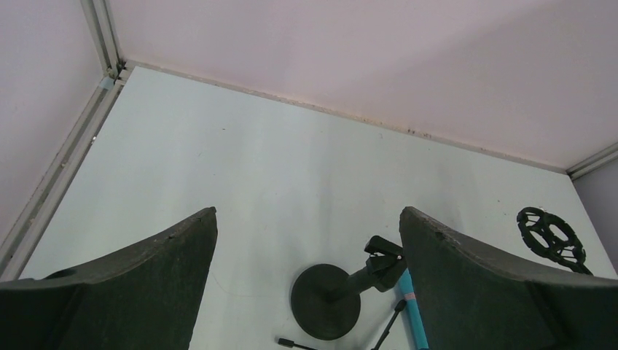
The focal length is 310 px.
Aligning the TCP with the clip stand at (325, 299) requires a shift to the right.
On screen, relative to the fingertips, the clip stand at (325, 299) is lower.
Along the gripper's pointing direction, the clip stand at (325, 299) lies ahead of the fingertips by 3.1 in.
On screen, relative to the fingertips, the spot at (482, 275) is lower.
